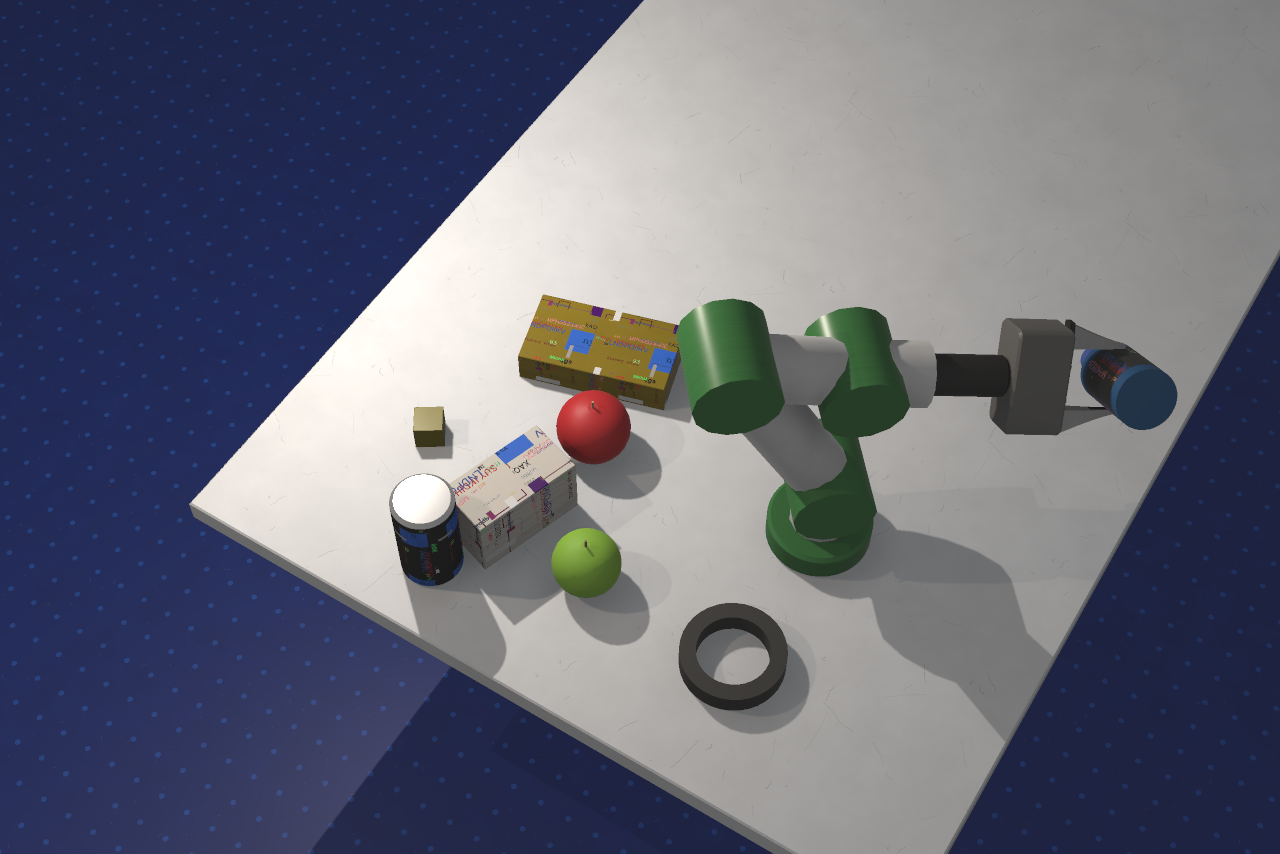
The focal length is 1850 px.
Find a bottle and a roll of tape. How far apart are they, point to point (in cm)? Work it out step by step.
Bottle: at (1128, 386), depth ≈ 173.7 cm
Roll of tape: at (721, 690), depth ≈ 183.3 cm
Difference in the image plane ≈ 48.3 cm
Depth difference = 183.3 - 173.7 = 9.6 cm
Distance = √(difference in the image plane² + depth difference²) = √(48.3² + 9.6²) = 49.2 cm
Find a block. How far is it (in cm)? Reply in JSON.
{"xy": [429, 426], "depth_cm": 200.4}
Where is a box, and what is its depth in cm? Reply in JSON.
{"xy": [601, 351], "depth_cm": 205.2}
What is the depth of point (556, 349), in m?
2.05
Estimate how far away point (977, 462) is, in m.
2.02
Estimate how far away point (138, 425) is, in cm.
285.2
